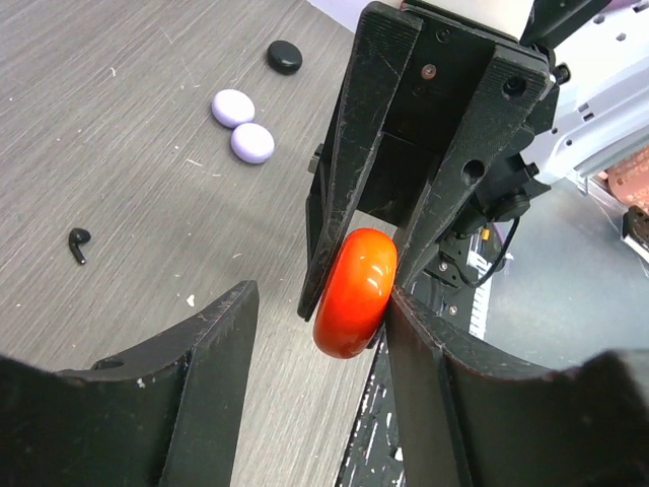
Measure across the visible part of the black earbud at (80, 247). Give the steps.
Real size ≈ 3.1 cm
Edges: (80, 228), (80, 264)
Size in pixels = 264 - 228 = 36 px
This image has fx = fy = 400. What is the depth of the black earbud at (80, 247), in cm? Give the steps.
Depth = focal length × real size / size in pixels = 400 × 3.1 / 36 = 34.4 cm
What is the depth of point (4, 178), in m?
0.34
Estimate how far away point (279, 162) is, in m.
0.47
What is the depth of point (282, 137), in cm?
48.9
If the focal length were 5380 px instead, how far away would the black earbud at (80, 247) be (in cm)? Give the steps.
Depth = focal length × real size / size in pixels = 5380 × 3.1 / 36 = 463.3 cm
